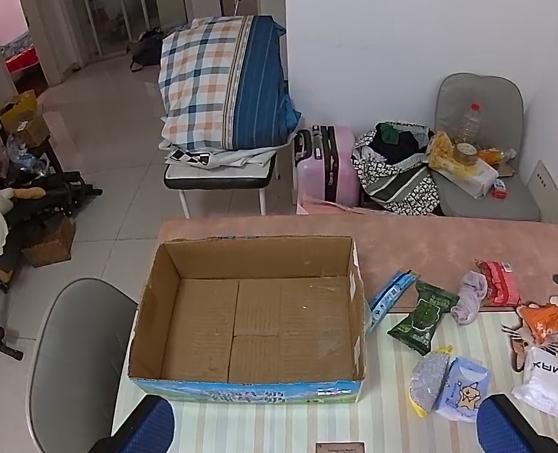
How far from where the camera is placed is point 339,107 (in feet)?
4.504

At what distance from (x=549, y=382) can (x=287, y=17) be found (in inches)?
49.84

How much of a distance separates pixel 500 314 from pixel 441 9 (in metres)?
1.026

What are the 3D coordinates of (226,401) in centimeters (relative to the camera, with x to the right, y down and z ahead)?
(-8.3, 25.2, 49.3)

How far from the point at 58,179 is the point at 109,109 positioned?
1.343 m

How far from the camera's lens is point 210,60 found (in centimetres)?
126.0

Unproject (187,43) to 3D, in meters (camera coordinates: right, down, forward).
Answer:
(-0.366, -0.722, 1.289)

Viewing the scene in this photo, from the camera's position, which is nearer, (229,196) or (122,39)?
(229,196)

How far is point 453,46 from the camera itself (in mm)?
1103

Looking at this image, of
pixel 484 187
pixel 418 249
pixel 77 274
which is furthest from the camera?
pixel 77 274

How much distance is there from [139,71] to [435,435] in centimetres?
385.2

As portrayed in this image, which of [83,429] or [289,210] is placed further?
[289,210]

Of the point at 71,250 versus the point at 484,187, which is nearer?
the point at 484,187

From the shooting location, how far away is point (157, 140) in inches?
92.38

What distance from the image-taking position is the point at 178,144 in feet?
4.363

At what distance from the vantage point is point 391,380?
0.516 meters

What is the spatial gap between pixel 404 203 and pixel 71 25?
170.93 inches

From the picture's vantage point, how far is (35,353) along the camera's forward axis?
17.91 inches

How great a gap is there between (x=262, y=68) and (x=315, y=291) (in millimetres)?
956

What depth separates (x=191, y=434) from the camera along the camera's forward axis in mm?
485

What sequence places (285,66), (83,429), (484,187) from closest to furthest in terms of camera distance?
(83,429) < (484,187) < (285,66)

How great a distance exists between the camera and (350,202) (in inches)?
51.70

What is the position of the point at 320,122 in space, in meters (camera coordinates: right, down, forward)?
(0.155, -0.420, 1.431)
